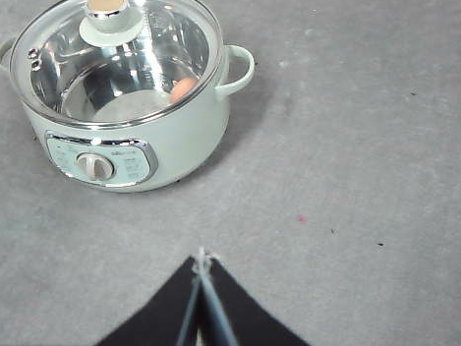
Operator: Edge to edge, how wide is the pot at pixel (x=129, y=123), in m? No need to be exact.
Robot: Approx. 0.25 meters.
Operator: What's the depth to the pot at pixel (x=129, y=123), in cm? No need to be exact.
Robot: Approx. 44 centimeters.
